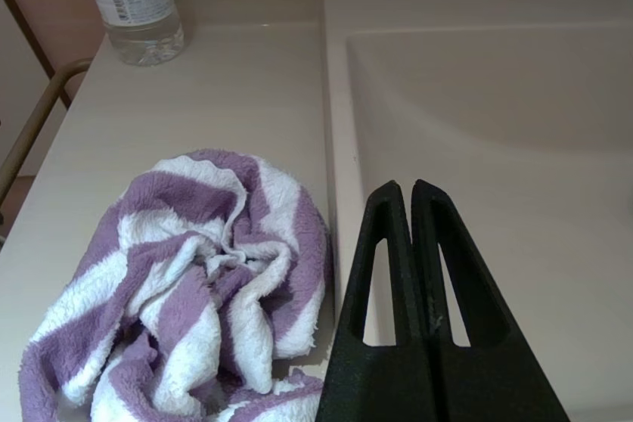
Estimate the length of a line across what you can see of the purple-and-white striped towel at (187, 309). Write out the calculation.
Real span ≈ 12.7 cm
Endpoints: (50, 308), (318, 310)
Span in pixels = √((318 − 50)² + (310 − 308)²) = 268 px
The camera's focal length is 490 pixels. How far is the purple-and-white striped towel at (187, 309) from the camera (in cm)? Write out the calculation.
Distance from the camera = focal length × real span / span in pixels = 490 × 12.7 / 268 = 23.2 cm
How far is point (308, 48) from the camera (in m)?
0.517
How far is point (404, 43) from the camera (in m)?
0.429
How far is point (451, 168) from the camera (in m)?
0.456
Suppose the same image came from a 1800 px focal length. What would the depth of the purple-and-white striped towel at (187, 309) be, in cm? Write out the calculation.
Distance from the camera = focal length × real span / span in pixels = 1800 × 12.7 / 268 = 85.3 cm
